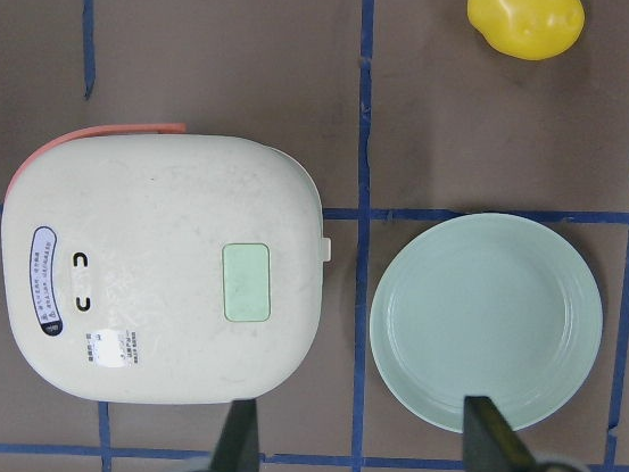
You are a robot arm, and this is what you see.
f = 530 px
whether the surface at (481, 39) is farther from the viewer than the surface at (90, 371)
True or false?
true

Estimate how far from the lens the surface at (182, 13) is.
45.4 centimeters

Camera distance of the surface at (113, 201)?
29.3 centimeters

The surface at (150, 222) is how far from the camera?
29.3 centimeters

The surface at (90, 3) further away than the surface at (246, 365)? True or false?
true

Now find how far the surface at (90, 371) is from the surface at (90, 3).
32.4 centimeters

